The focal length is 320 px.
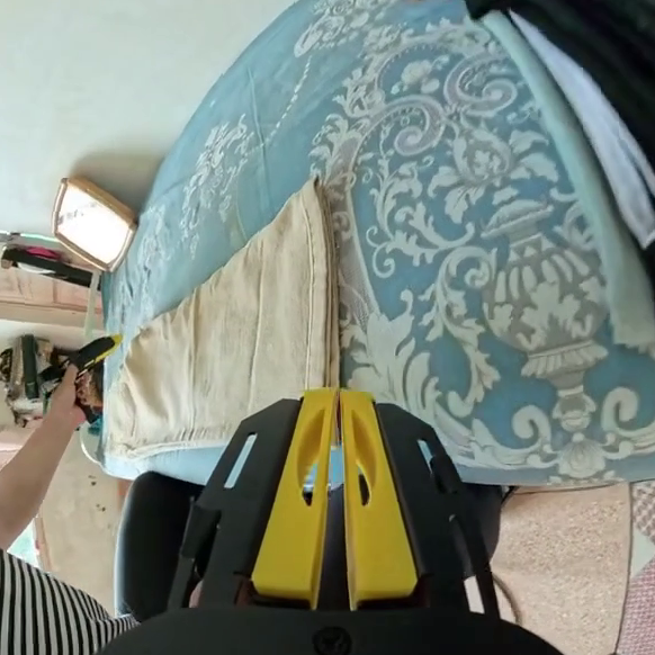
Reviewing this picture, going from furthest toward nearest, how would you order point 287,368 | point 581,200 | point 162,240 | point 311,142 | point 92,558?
point 92,558 > point 162,240 > point 311,142 > point 287,368 > point 581,200

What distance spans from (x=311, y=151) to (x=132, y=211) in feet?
3.683

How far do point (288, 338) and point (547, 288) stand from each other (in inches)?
8.93

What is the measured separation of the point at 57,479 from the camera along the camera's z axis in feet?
7.822

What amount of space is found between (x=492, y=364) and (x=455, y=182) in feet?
0.469

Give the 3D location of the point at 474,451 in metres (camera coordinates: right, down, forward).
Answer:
(0.094, 0.075, 0.175)

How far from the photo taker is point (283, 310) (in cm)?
32.8

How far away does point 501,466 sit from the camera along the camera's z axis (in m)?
0.168

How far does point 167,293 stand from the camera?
0.687m

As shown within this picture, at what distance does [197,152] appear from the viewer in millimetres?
750

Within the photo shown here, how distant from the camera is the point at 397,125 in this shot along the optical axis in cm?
28.0

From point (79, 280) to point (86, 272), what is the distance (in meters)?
0.066

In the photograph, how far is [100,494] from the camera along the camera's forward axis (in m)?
2.661

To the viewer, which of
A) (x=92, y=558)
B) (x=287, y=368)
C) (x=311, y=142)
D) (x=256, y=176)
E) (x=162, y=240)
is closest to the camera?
(x=287, y=368)

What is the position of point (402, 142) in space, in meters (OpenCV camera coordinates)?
(0.067, -0.176, 0.272)

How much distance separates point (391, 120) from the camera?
28.9cm

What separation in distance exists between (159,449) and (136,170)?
1.097 m

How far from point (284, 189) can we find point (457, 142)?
0.756 ft

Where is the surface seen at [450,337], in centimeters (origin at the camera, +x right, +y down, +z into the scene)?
(8.0, 0.4, 19.9)

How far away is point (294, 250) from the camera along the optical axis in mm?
333

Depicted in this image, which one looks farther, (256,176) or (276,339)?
(256,176)

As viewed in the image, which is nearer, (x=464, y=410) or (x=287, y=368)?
(x=464, y=410)

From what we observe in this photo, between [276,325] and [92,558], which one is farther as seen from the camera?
[92,558]
